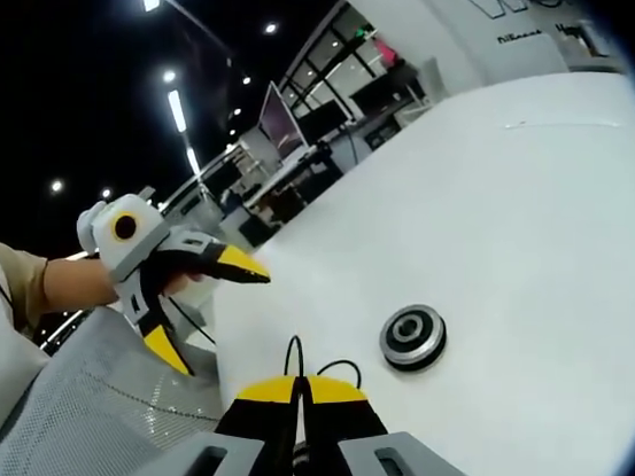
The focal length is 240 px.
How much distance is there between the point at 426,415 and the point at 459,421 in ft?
0.066

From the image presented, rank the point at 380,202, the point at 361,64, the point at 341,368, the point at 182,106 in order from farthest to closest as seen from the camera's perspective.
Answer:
1. the point at 361,64
2. the point at 182,106
3. the point at 380,202
4. the point at 341,368

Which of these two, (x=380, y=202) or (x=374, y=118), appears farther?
(x=374, y=118)

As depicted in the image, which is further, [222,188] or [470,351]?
[222,188]

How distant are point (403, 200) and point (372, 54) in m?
3.083

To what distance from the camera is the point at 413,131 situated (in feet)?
2.149

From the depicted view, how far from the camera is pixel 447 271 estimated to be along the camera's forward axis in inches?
6.87

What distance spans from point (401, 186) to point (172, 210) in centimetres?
450.4

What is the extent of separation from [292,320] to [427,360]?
16.3 cm

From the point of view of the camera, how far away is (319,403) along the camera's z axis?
74 mm

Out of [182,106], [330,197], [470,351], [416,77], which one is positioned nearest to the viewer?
[470,351]

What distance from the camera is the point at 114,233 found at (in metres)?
0.161

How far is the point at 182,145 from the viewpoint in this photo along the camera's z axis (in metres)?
3.197

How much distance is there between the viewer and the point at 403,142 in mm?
604

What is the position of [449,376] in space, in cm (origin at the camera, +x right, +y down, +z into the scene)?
(7.6, 7.6, 10.6)

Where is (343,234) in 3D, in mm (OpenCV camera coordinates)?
(38, -5, 352)

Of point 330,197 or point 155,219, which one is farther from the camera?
point 330,197

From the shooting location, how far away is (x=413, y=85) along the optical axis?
171.2 cm

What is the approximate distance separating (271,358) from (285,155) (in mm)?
750

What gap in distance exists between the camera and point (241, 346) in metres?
0.260

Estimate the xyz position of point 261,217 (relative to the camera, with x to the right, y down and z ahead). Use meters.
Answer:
(-0.830, -0.311, 3.528)

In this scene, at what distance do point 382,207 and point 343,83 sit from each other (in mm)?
3531

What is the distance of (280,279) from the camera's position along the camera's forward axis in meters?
0.356
